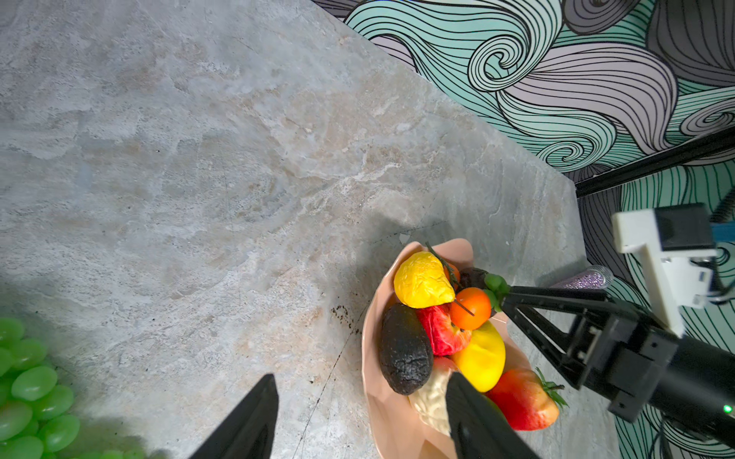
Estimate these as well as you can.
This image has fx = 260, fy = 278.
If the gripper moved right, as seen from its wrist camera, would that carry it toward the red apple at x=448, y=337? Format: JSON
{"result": "yes"}

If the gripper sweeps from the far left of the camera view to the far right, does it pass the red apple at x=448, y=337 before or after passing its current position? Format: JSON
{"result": "after"}

